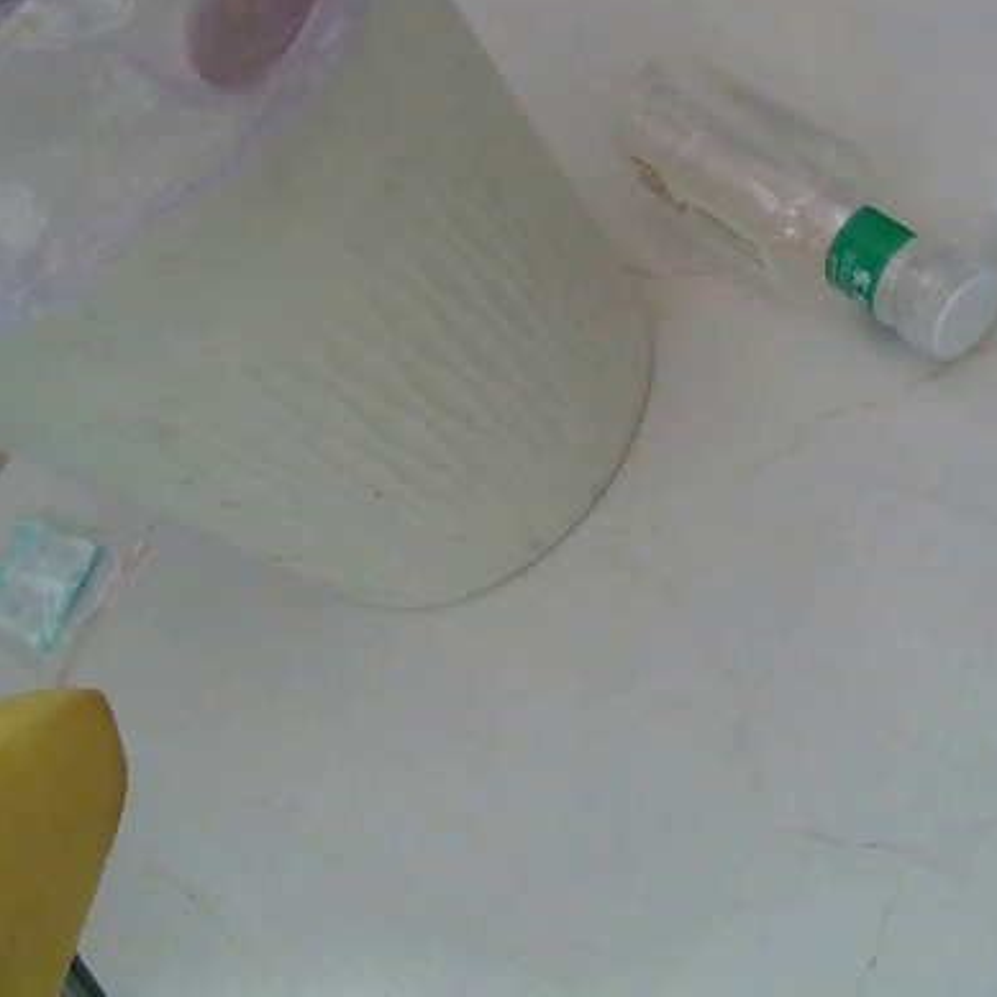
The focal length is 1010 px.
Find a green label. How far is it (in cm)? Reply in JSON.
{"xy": [862, 247], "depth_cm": 39.5}
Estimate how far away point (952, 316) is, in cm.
37.6
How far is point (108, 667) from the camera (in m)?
0.553
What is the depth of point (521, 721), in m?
0.416
